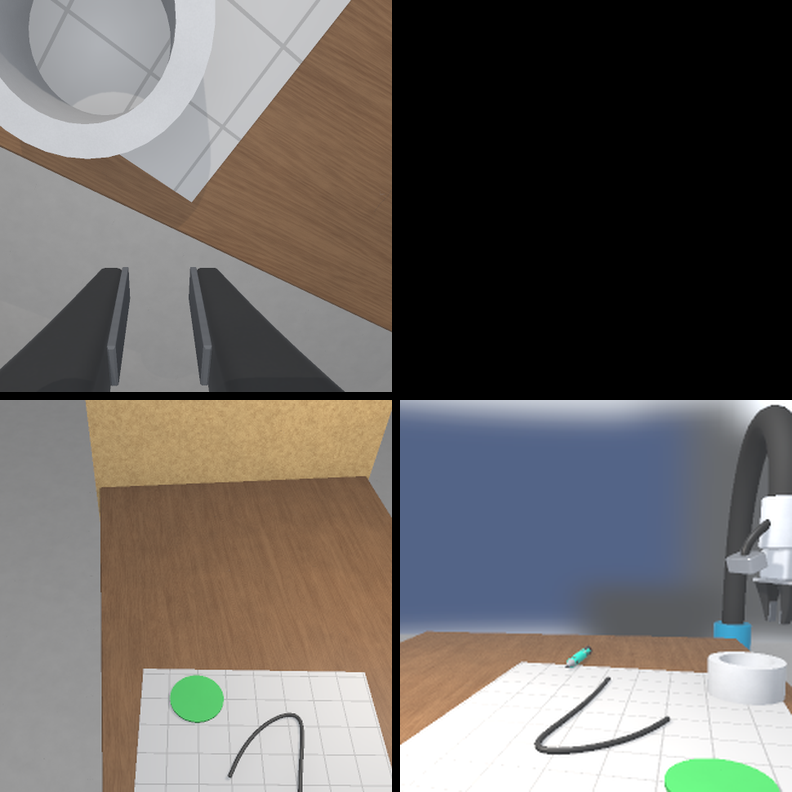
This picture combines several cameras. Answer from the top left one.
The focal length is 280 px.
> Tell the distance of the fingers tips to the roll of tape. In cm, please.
Approx. 9.1 cm.
